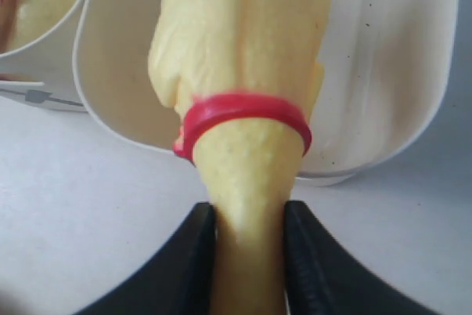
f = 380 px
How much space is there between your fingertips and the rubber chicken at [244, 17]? 2.5 in.
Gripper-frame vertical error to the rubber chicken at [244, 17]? Up by 2.5 in.
